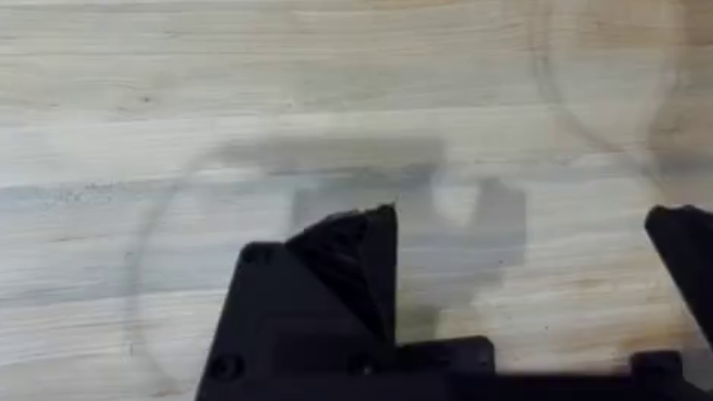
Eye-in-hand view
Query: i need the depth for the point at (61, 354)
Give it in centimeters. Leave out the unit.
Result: 45.4
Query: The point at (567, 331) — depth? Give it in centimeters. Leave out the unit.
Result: 47.8
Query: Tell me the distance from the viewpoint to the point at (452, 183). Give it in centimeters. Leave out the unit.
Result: 46.4
